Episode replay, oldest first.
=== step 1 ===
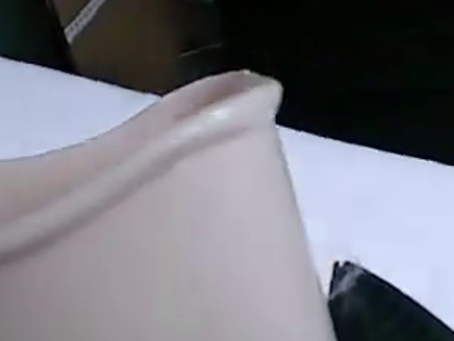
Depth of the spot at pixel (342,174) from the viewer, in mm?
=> approx. 391 millimeters
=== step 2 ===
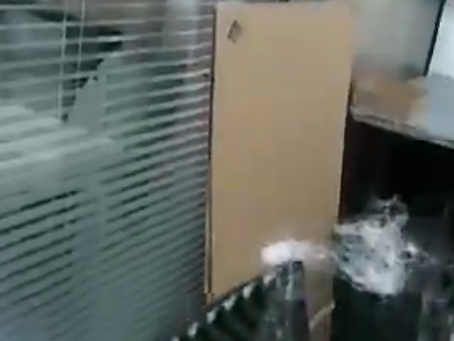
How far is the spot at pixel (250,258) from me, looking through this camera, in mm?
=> approx. 1290 millimeters
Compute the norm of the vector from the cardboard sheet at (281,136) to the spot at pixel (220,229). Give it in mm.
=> approx. 212 millimeters
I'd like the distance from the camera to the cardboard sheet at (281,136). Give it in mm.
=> approx. 1289 millimeters
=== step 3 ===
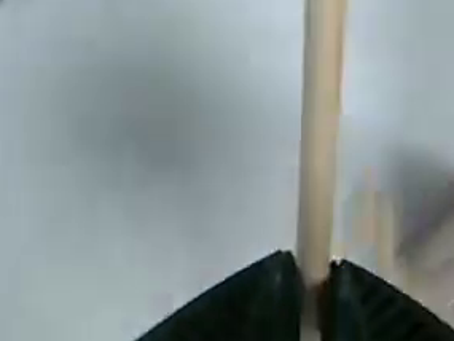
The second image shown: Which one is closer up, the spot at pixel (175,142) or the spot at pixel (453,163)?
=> the spot at pixel (175,142)
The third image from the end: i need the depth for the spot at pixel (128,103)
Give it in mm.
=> approx. 436 millimeters
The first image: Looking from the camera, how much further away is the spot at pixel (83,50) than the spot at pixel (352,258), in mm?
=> approx. 828 millimeters
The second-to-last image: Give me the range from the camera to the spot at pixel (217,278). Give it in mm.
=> approx. 1227 millimeters
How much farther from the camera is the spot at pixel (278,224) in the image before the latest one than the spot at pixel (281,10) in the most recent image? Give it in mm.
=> 1061 millimeters
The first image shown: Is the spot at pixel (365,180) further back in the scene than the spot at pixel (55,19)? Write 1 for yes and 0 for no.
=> 0
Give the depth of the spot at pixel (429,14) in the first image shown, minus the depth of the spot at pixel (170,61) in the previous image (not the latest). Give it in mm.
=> -483 millimeters
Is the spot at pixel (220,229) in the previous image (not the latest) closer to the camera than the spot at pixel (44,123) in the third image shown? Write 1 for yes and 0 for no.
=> 0
